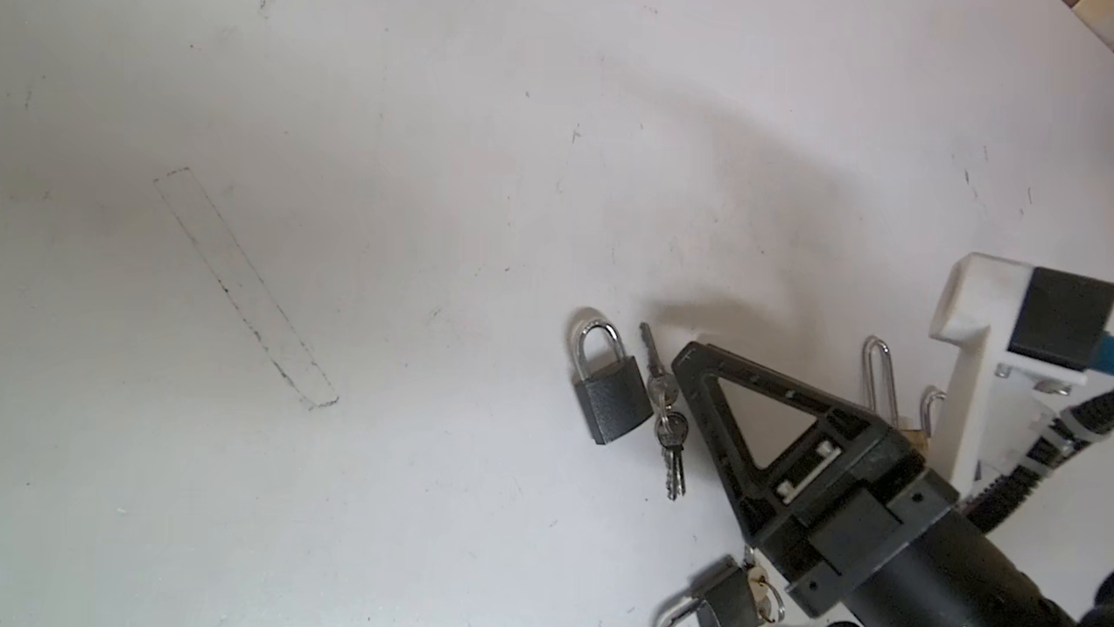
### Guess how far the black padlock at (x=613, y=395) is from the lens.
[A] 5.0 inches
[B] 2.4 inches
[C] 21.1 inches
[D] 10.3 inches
[D] 10.3 inches

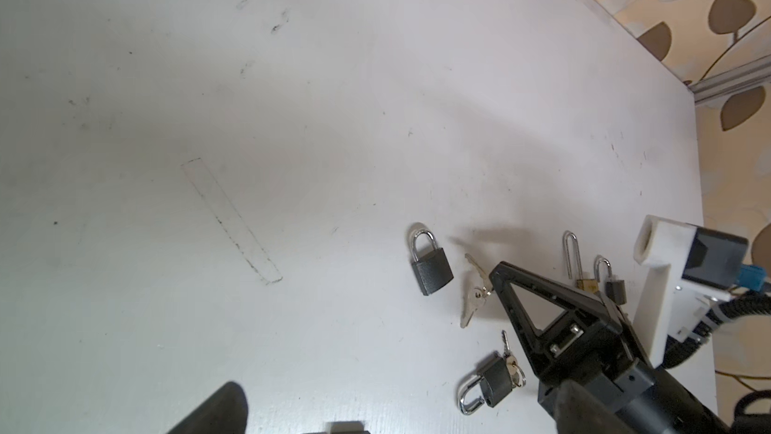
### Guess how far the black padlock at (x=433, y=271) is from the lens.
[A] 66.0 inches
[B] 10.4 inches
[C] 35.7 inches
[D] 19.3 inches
[B] 10.4 inches

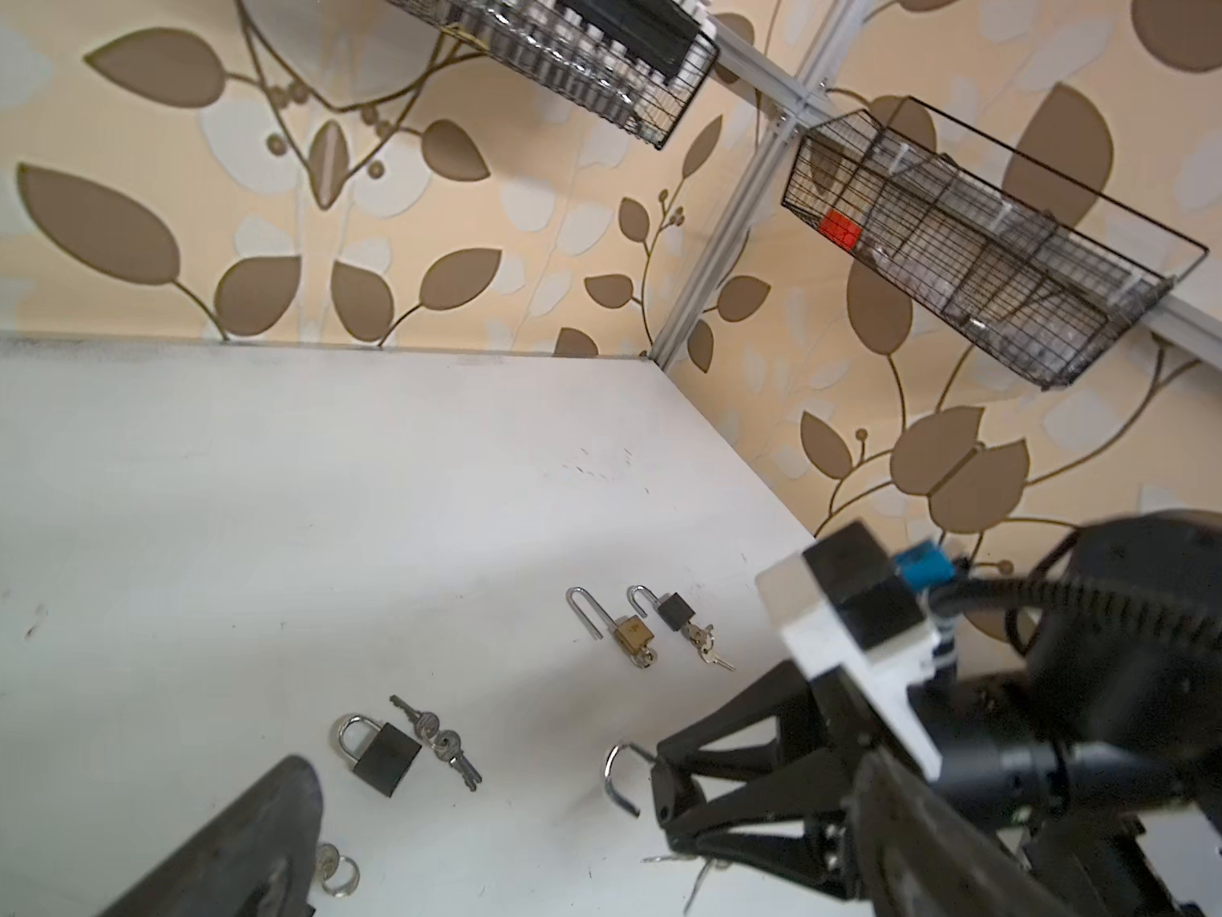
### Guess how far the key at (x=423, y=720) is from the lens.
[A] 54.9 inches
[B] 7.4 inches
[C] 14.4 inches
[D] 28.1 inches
[C] 14.4 inches

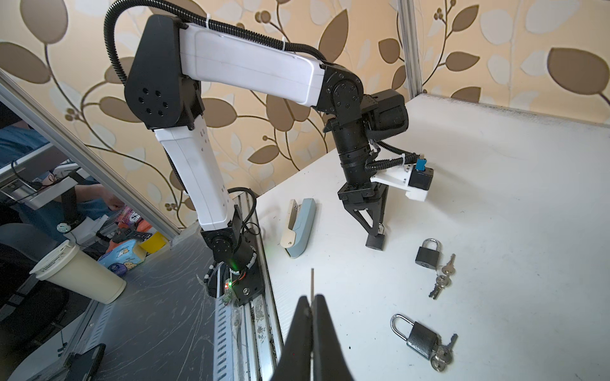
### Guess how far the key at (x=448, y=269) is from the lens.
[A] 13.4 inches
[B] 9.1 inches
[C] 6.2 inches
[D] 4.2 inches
[A] 13.4 inches

